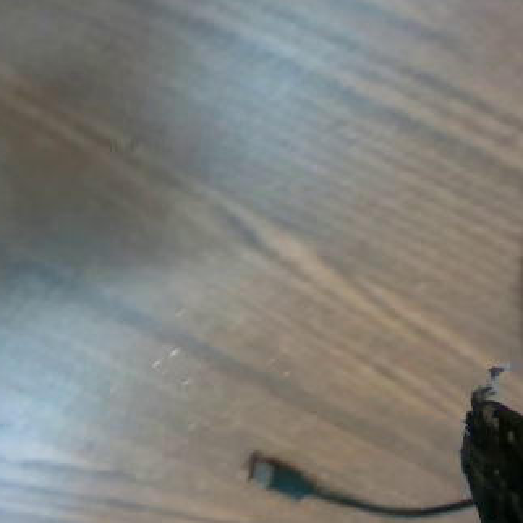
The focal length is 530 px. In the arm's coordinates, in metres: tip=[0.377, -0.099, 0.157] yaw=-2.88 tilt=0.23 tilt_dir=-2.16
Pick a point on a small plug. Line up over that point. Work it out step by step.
Small plug: pixel (276, 476)
Where the gripper would land: (153, 206)
Gap right in the picture ≈ 0.068 m
Gap up in the picture ≈ -0.169 m
Picture right, in the arm's axes = (cos(yaw), sin(yaw)) = (cos(-2.88), sin(-2.88)) = (-0.966, -0.259)
Picture up, in the arm's axes = (-sin(yaw), cos(yaw)) = (0.259, -0.966)
Move = gap right · picture right + gap up · picture up = 0.068 · (-0.966, -0.259) + (-0.169) · (0.259, -0.966) = (-0.109, 0.146) m
Target = tip + move = (0.377, -0.099) + (-0.109, 0.146) = (0.268, 0.047) m
Length of the move = √((-0.109)² + 0.146²) = 0.182 m
Lined up already (within 0.02 m)? 0.182 ≥ 0.02, so no
